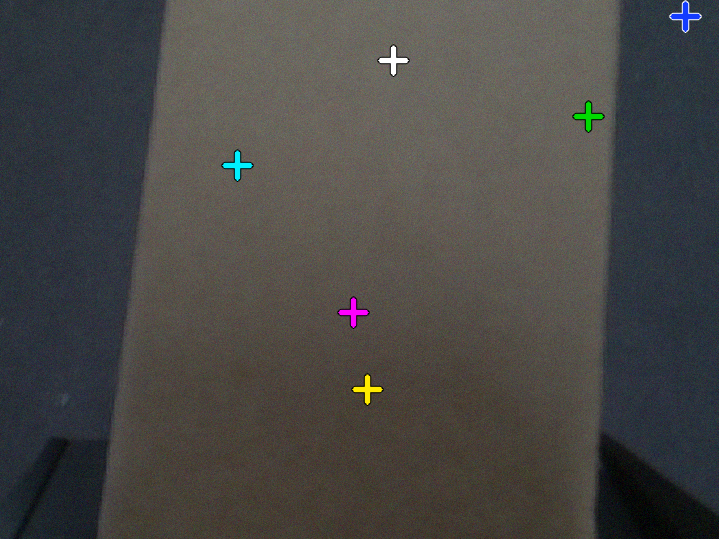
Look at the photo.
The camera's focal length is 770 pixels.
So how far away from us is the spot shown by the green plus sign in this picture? 7.9 centimeters
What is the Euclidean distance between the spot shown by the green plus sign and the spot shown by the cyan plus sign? 3.5 centimeters
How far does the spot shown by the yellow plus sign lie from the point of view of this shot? 7.4 centimeters
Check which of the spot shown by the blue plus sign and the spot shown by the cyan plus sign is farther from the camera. The spot shown by the blue plus sign
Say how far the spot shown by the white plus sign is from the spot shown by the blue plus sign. 43.1 centimeters
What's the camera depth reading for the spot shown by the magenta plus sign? 7.5 centimeters
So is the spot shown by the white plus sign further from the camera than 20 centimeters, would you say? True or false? False
